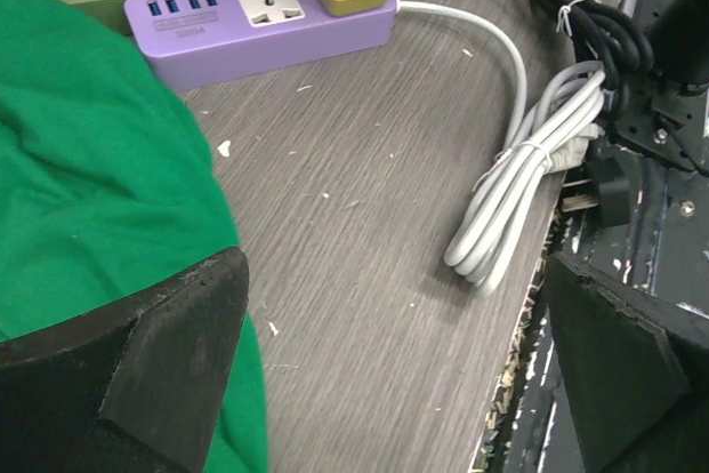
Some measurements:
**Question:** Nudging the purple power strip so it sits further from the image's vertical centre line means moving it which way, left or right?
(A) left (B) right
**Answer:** A

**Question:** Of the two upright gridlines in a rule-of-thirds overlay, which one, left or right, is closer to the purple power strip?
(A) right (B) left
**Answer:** B

